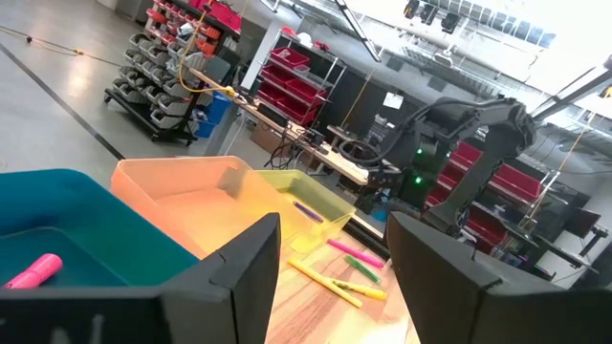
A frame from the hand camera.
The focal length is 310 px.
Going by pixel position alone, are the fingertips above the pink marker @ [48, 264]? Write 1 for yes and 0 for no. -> 1.
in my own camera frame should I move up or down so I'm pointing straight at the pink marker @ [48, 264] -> Down.
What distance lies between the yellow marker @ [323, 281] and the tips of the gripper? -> 41 cm.
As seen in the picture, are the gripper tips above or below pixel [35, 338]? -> Above.
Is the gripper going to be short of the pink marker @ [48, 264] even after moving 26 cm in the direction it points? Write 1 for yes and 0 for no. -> 0
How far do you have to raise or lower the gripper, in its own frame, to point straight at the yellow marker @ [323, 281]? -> 27 cm down.
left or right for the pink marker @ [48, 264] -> Left.
